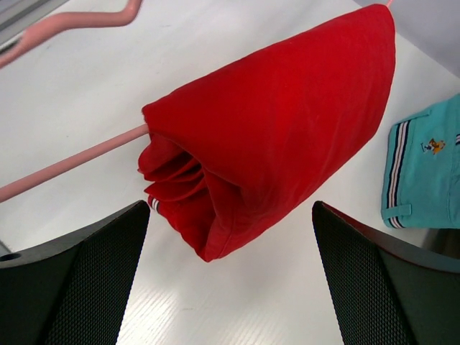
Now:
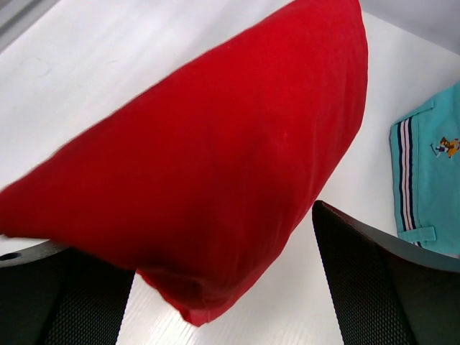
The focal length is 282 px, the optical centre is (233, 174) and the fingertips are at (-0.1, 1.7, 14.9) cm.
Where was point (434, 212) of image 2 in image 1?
[414, 193]
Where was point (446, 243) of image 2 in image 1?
[418, 217]
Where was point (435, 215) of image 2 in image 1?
[414, 195]
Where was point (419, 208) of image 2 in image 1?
[402, 190]
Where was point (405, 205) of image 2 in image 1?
[392, 189]
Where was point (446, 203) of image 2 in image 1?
[424, 187]
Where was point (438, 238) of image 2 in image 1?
[412, 213]
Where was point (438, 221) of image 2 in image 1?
[415, 200]
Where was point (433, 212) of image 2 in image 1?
[412, 193]
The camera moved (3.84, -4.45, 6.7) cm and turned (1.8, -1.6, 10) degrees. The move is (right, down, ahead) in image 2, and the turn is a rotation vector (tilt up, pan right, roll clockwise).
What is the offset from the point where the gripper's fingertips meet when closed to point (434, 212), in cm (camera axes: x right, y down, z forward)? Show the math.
Same point in image 1: (414, 193)
Lens distortion: small
With the camera's turn undone = (414, 193) rotated by (-1.8, 1.6, -10) degrees = (427, 169)
Disparity in y = 169 − 212 = -43 px
Pixels from centre = 169 − 174 = -5 px
Depth = (focal length × move down − pixels from centre × move ahead) ÷ disparity = (282 × (-4.45) − (-5) × 6.7) ÷ (-43) = (-1254.9 − (-33.5)) ÷ (-43) = -1221.4 ÷ (-43) = 28.4 cm
Right of the camera ≈ 20.6 cm
Down from the camera ≈ 3.9 cm
From the fingertips = (right, down, depth) − fingertips = (20.6, 3.9, 28.4) − (-0.1, 1.7, 14.9) = (20.7, 2.2, 13.5) cm
Between the fingers? no
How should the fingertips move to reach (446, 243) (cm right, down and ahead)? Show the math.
Same point in image 1: (418, 217)
Lens distortion: small
With the camera's turn undone = (418, 217) rotated by (-1.8, 1.6, -10) degrees = (436, 193)
Disparity in y = 193 − 243 = -50 px
Pixels from centre = 193 − 174 = 19 px
Depth = (focal length × move down − pixels from centre × move ahead) ÷ disparity = (282 × (-4.45) − 19 × 6.7) ÷ (-50) = (-1254.9 − 127.3) ÷ (-50) = -1382.2 ÷ (-50) = 27.6 cm
Right of the camera ≈ 21.2 cm
Down from the camera ≈ 6.8 cm
From the fingertips = (right, down, depth) − fingertips = (21.2, 6.8, 27.6) − (-0.1, 1.7, 14.9) = (21.3, 5.1, 12.7) cm
Between the fingers? no
